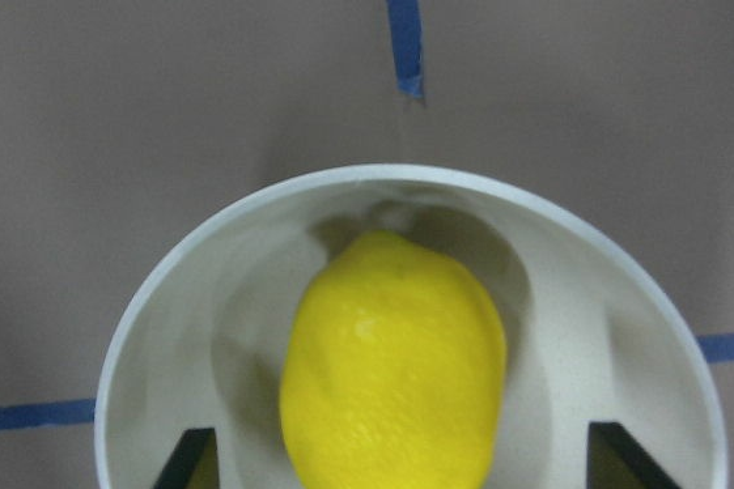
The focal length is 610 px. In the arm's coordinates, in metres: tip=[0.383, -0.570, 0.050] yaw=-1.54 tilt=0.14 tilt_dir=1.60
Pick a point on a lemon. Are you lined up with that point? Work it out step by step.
Lemon: at (391, 385)
Spot straight below the gripper: (398, 438)
Gap right in the picture ≈ 0.000 m
Gap up in the picture ≈ 0.018 m
Picture right, in the arm's axes = (cos(yaw), sin(yaw)) = (cos(-1.54), sin(-1.54)) = (0.031, -1.000)
Picture up, in the arm's axes = (-sin(yaw), cos(yaw)) = (1.000, 0.031)
Move = gap right · picture right + gap up · picture up = 0.000 · (0.031, -1.000) + 0.018 · (1.000, 0.031) = (0.018, 0.001) m
Target = tip + move = (0.383, -0.570) + (0.018, 0.001) = (0.401, -0.569) m
Distance to move = √(0.018² + 0.001²) = 0.018 m
Lined up (within 0.02 m)? 0.018 < 0.02, so yes
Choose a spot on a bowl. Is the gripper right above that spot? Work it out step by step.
Bowl: at (195, 286)
Spot straight below the gripper: (398, 438)
Gap right in the picture ≈ -0.054 m
Gap up in the picture ≈ 0.041 m
Picture right, in the arm's axes = (cos(yaw), sin(yaw)) = (cos(-1.54), sin(-1.54)) = (0.031, -1.000)
Picture up, in the arm's axes = (-sin(yaw), cos(yaw)) = (1.000, 0.031)
Move = gap right · picture right + gap up · picture up = -0.054 · (0.031, -1.000) + 0.041 · (1.000, 0.031) = (0.039, 0.055) m
Target = tip + move = (0.383, -0.570) + (0.039, 0.055) = (0.422, -0.515) m
Distance to move = √(0.039² + 0.055²) = 0.067 m
Lined up (within 0.02 m)? 0.067 ≥ 0.02, so no
